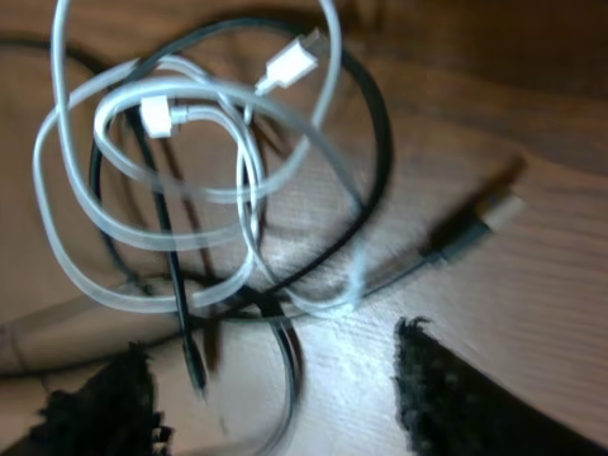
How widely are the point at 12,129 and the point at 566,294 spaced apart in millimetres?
248

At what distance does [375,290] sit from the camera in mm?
166

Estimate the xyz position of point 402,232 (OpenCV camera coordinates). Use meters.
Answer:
(0.035, 0.002, 0.155)

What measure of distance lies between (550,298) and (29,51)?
23.4 cm

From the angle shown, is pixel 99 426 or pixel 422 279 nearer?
pixel 99 426

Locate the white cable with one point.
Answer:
(157, 117)

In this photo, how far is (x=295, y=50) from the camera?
144 millimetres

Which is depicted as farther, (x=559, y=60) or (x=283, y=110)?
(x=283, y=110)

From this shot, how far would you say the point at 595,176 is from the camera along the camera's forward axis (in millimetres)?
134

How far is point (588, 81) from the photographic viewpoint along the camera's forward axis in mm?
127

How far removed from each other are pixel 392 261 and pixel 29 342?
23.0 cm

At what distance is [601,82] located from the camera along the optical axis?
0.126m

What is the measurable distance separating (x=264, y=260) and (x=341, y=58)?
84mm

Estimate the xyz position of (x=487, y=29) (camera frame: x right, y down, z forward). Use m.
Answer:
(0.054, -0.059, 0.128)

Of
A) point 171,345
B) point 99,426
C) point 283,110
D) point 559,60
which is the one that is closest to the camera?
point 99,426

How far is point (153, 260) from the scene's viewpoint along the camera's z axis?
0.629 feet

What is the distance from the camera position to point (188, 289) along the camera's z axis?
192 millimetres

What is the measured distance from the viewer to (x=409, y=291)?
0.162 meters
